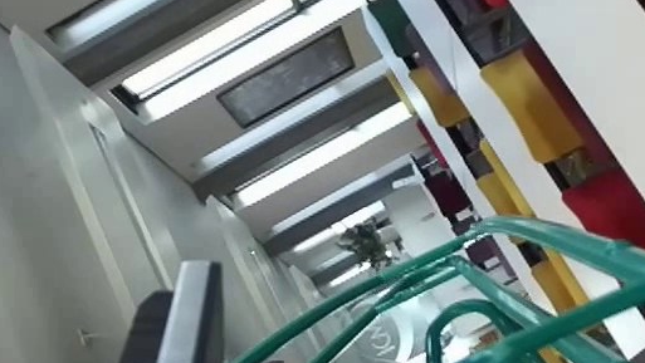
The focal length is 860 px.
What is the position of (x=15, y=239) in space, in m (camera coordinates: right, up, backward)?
(-1.373, -0.259, -3.781)

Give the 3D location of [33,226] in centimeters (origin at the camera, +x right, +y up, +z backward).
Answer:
(-138.7, -21.7, -405.4)

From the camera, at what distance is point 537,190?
3793mm

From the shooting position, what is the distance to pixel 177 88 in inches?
274.70

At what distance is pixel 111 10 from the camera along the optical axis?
5595 millimetres

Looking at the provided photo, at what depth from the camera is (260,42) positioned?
22.880 feet

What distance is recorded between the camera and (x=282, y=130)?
7752 millimetres

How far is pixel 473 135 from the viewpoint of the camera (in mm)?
5290

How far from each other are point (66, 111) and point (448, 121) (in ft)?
7.499

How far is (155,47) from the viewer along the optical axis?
19.495 ft

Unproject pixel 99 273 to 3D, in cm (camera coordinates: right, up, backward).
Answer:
(-107.1, -44.1, -407.8)

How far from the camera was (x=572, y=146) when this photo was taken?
3.219 metres

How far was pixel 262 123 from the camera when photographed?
7787mm
